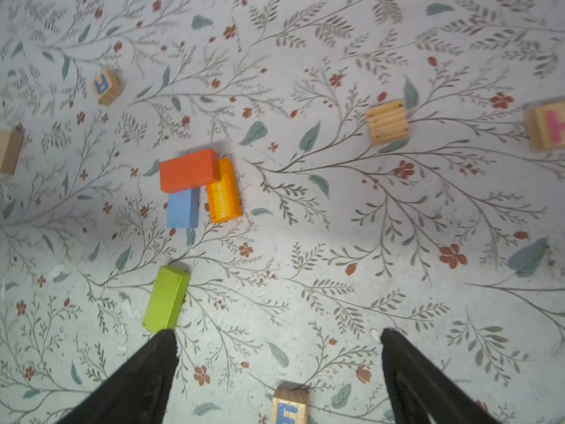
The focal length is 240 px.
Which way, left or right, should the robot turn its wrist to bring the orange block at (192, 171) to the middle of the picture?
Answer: Left.
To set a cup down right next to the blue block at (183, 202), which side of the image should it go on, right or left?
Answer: Left.
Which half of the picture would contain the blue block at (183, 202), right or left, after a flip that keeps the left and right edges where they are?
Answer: Left.
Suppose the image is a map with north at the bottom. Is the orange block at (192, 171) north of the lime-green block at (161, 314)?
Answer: No.
